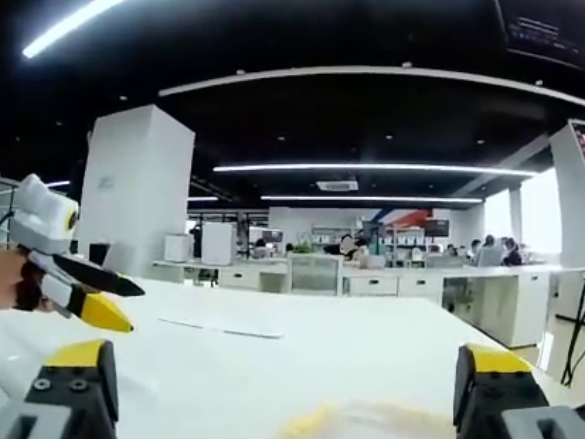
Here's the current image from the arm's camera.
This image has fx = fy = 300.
From where the picture was taken, the spot at (388, 112) is about 3.5 meters away.
Relative to the camera, the spot at (378, 31) sits at a depth of 2.2 meters.
In camera coordinates, the spot at (461, 162) has a depth of 4.6 meters.
Between the spot at (274, 3) and the spot at (306, 65), the object deeper in the scene is the spot at (306, 65).
The distance between the lens and the spot at (333, 385) is 0.4 meters.
Going straight from the spot at (388, 112) to the spot at (333, 385) covers 3.7 meters.
